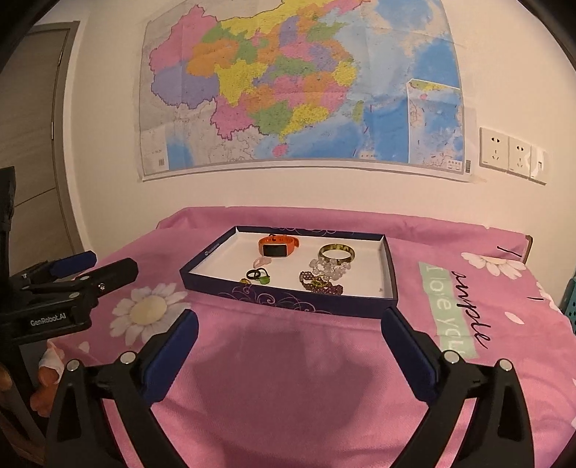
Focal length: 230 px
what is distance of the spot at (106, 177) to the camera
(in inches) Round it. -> Somewhere near 28 in.
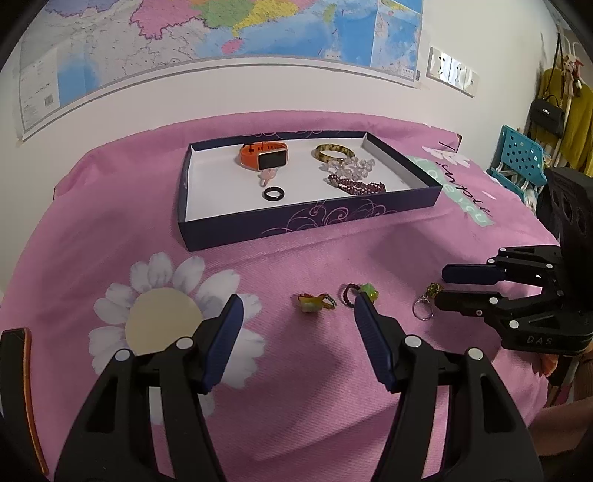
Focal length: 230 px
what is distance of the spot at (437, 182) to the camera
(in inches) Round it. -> Somewhere near 10 in.
